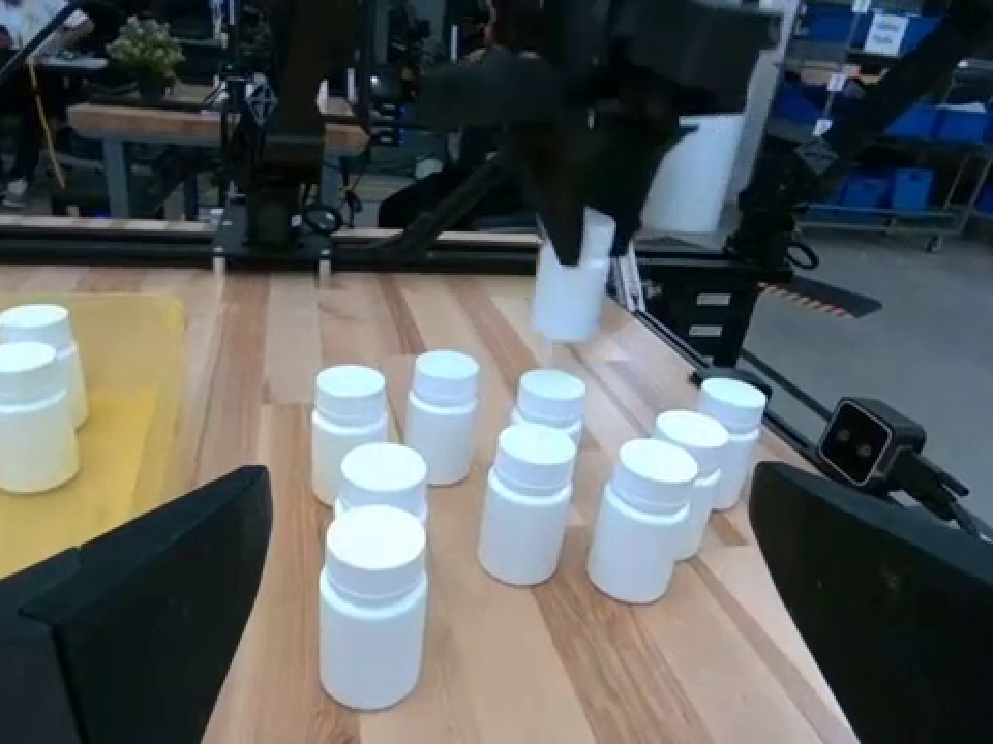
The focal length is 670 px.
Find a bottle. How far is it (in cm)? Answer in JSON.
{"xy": [373, 577], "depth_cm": 22.6}
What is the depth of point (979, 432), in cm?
221.6
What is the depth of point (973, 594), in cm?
6.6
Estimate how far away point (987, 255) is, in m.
4.574
